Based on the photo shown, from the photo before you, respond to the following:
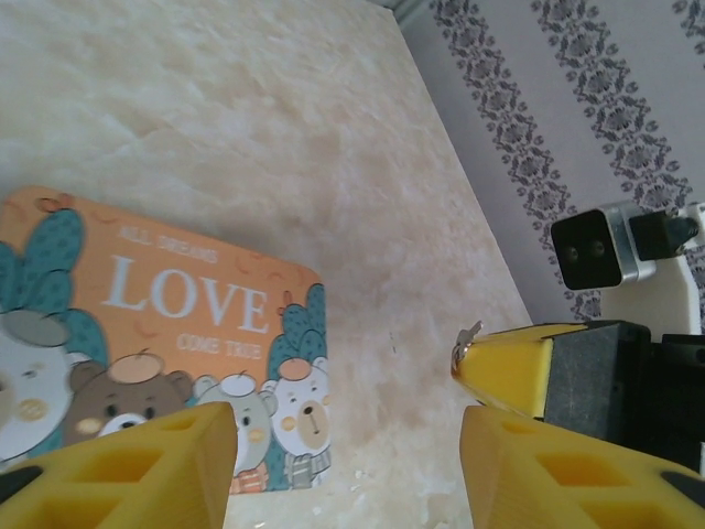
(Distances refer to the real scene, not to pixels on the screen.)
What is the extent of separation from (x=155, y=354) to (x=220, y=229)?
0.154 m

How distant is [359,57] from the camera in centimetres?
58.6

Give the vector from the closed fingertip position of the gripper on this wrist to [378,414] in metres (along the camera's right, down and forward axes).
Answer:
(0.028, 0.093, 0.282)

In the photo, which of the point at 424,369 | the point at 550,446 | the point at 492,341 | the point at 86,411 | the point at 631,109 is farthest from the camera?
the point at 631,109

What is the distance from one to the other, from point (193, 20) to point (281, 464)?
38.8 centimetres

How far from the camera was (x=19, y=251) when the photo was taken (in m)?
0.176

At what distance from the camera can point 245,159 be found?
1.240ft

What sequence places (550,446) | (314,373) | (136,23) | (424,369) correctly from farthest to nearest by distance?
(424,369) > (136,23) > (314,373) > (550,446)

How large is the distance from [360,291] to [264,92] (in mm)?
219

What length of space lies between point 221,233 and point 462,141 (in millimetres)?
539

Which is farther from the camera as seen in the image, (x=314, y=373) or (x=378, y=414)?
(x=378, y=414)

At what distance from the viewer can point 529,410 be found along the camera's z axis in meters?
0.176

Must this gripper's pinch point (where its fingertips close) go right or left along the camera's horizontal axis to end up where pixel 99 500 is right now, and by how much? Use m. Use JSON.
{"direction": "left", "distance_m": 0.034}

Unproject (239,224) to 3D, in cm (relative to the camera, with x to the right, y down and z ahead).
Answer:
(-8.5, -3.5, 34.9)

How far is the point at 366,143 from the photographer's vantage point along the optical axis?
520mm

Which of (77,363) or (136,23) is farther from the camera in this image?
(136,23)

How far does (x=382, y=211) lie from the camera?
0.491 m

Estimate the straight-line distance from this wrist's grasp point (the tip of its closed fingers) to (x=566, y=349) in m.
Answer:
0.127

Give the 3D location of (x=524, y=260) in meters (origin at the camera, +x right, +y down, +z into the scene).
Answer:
(0.294, -0.012, 0.708)

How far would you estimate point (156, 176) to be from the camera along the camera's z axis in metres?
0.314

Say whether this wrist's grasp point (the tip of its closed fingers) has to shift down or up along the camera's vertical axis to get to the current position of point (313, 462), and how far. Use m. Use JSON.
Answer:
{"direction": "down", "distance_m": 0.070}

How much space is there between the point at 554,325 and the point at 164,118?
1.018 feet

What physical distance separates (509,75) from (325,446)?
654 millimetres

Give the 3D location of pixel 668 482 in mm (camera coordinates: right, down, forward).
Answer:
(46, 31, 61)

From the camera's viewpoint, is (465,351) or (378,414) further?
(378,414)

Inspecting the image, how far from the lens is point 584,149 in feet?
2.065

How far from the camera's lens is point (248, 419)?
0.713ft
